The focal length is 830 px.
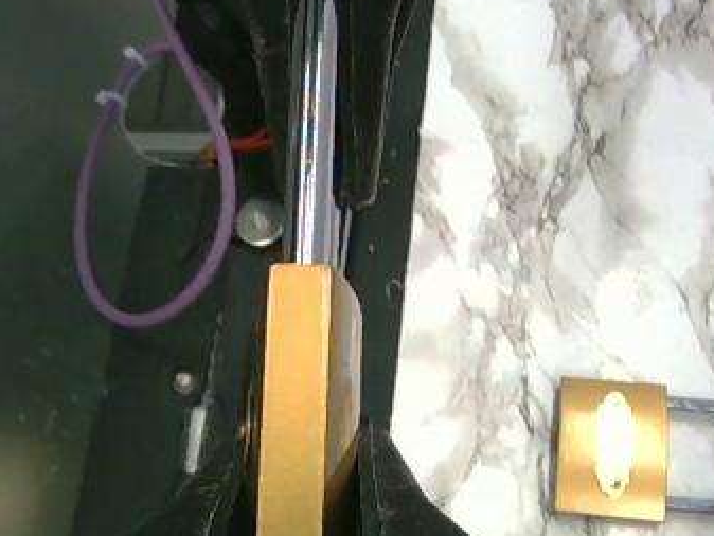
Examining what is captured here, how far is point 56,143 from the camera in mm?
531

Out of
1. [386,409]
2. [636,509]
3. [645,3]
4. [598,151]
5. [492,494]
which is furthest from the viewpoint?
[645,3]

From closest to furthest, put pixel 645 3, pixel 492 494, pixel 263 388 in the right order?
pixel 263 388 < pixel 492 494 < pixel 645 3

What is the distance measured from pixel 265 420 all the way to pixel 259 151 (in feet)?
1.33

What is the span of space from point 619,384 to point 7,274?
35.4cm

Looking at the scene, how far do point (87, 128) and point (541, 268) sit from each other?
295 mm

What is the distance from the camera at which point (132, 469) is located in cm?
43.1

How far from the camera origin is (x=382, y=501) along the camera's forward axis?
107 millimetres

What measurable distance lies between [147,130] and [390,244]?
0.569 feet

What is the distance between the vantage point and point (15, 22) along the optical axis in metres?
0.58

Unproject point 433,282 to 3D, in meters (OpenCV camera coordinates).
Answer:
(0.041, 0.009, 0.455)

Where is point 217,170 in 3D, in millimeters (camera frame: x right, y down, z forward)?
(-84, -57, 501)

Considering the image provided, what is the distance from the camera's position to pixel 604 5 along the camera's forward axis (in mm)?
516

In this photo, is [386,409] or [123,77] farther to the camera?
[123,77]

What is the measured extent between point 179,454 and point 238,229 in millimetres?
131

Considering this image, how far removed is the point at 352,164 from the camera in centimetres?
15.5

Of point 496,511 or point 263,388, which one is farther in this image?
point 496,511

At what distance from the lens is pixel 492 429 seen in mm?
417

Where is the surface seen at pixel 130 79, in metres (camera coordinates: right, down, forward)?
(-0.145, -0.120, 0.541)

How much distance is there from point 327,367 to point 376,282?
35.9 centimetres

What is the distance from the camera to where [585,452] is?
1.274 ft

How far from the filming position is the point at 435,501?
0.41 m
